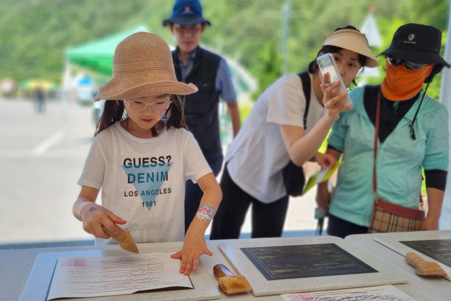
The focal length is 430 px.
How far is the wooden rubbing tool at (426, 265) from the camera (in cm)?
119.3
